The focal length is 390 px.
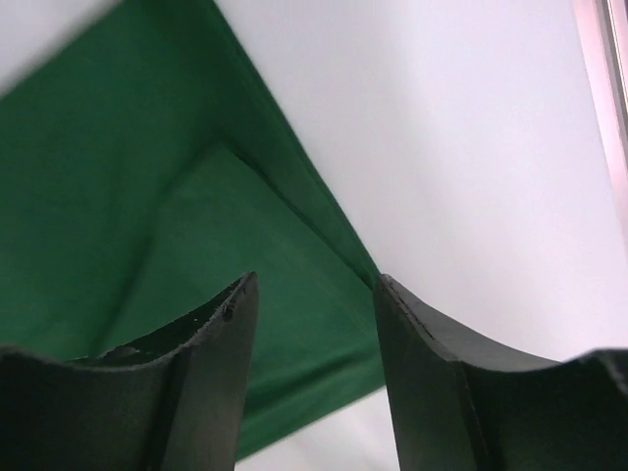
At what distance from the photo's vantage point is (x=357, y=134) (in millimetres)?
222

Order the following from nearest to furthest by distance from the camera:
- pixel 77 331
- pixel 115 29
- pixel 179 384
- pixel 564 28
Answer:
pixel 179 384 < pixel 115 29 < pixel 564 28 < pixel 77 331

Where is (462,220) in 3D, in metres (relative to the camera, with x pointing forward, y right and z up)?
(0.255, 0.094, 0.012)

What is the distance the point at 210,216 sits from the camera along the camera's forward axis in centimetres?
22.0

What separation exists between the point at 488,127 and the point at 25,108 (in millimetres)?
255

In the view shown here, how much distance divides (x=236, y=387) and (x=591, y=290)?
296mm

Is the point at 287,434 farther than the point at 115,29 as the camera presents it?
Yes

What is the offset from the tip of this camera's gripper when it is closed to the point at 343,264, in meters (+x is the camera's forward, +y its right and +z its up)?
(0.096, 0.015, 0.000)

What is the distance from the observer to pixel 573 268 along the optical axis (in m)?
0.283

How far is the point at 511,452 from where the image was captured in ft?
0.170

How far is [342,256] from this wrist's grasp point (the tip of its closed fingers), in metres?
0.098

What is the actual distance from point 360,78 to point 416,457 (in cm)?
18.4

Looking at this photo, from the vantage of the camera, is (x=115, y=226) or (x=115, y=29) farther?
(x=115, y=226)

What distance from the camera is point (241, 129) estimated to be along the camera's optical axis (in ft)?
0.679

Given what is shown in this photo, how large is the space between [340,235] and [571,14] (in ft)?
0.593

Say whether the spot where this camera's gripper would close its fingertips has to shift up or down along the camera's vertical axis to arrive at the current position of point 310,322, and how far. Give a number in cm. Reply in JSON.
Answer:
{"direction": "down", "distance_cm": 4.0}

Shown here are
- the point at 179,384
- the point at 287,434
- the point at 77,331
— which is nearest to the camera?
the point at 179,384

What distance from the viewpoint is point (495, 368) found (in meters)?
0.061

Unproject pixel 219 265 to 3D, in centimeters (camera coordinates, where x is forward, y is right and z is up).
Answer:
(23.6, -6.3, -1.7)

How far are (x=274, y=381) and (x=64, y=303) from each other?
0.502 ft

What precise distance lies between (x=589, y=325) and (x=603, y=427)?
0.336 metres

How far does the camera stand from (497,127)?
0.763 feet

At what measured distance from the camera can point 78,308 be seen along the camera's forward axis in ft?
0.824

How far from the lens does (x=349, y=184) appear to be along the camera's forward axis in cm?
23.4

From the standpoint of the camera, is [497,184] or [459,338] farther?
[497,184]

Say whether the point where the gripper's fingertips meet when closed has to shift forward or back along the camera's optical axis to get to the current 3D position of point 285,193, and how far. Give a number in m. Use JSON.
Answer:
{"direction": "forward", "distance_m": 0.072}

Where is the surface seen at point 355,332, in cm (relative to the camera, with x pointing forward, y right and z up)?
(27.0, 2.4, -6.6)
